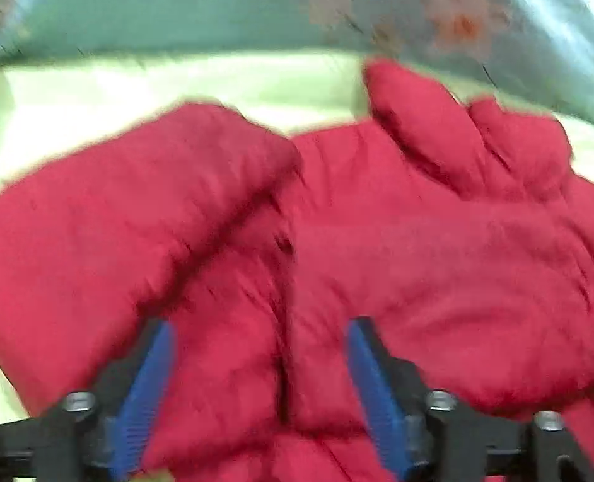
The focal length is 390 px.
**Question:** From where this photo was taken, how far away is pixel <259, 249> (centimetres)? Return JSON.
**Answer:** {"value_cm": 23.6}

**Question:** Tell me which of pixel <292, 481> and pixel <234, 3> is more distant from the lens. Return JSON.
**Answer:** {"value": "pixel <234, 3>"}

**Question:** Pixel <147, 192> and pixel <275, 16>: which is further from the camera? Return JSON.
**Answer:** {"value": "pixel <275, 16>"}

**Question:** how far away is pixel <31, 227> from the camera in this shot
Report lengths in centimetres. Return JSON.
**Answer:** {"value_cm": 16.7}

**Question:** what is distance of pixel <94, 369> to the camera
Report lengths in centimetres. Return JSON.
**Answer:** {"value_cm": 13.3}

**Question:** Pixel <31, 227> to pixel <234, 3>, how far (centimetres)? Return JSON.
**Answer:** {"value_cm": 25.9}

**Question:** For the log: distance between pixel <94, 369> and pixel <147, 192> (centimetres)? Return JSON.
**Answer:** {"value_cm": 10.1}

